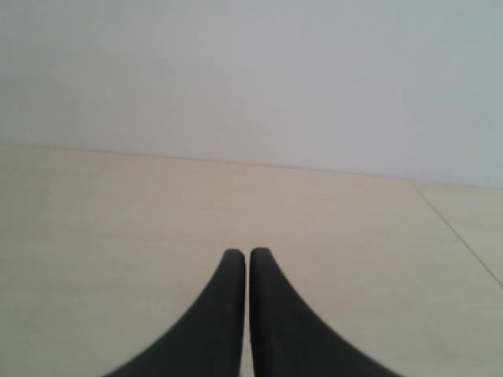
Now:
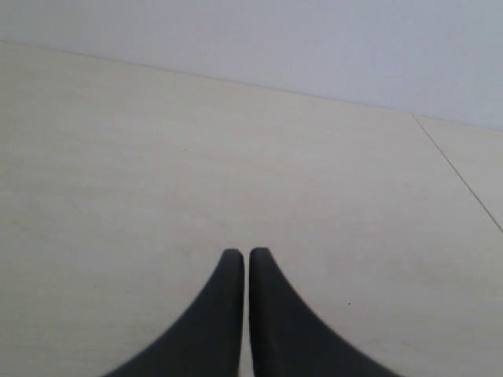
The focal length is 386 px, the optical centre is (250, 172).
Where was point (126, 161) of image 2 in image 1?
[135, 253]
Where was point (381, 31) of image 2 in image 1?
[367, 108]
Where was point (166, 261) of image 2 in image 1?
hidden
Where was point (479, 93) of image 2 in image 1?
[471, 156]
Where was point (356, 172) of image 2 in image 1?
[360, 244]
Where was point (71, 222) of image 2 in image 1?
[83, 322]
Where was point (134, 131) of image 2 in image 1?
[142, 222]
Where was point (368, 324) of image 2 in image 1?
out of view
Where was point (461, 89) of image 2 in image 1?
[453, 154]
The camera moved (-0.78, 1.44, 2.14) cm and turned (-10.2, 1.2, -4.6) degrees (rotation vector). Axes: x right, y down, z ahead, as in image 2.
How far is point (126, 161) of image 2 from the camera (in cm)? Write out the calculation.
Same point in image 1: (135, 253)
Lens distortion: small
Without the rotation = (135, 253) rotated by (10.2, -1.2, 4.6) degrees = (125, 174)
Disparity in y = 174 - 161 = 13 px
Pixels from centre = 174 - 172 = 2 px
Depth = (focal length * move down - pixels from centre * move ahead) / disparity = (386 * 1.44 - 2 * 2.14) / 13 = (555.84 - 4.28) / 13 = 551.56 / 13 = 42.4 cm
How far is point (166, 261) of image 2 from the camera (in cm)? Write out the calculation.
Same point in image 1: hidden, so can't triangulate
Depth by eye ≈ 33.4 cm
